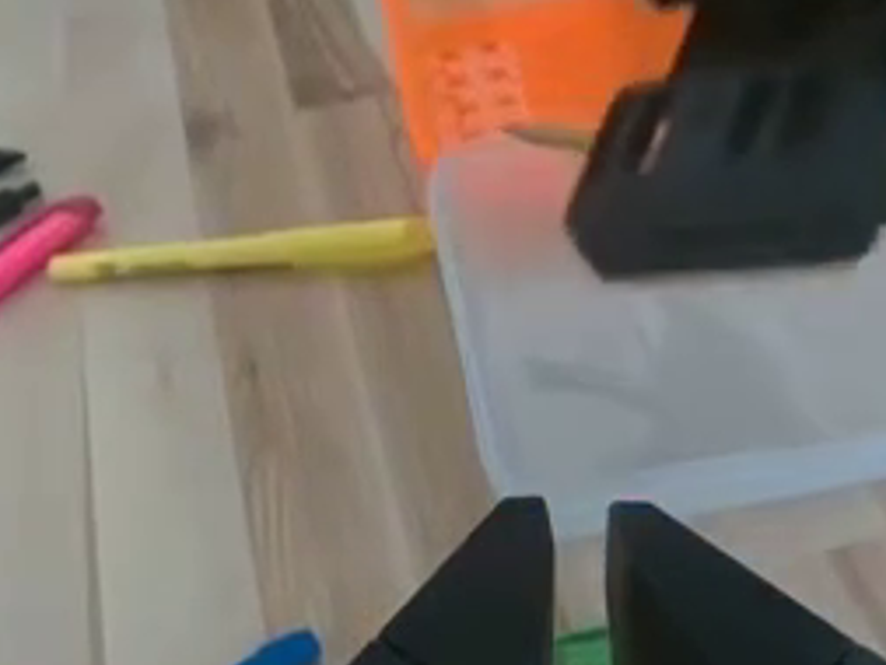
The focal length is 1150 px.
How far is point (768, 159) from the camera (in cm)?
19.6
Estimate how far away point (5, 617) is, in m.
0.318
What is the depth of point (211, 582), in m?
0.321
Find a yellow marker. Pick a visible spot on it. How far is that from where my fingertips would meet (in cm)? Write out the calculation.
Where the fingertips would meet: at (582, 543), depth ~ 10.9 cm
Yellow marker: at (362, 246), depth ~ 38.8 cm
Forward = object depth - fingertip depth = 38.8 - 10.9 = 27.9 cm
Right of the fingertips ~ -4.7 cm
Down from the fingertips ~ -5.3 cm
Straight-line distance = sqrt(forward**2 + right**2 + down**2) = sqrt(27.9**2 + (-4.7)**2 + (-5.3)**2) = 28.8 cm
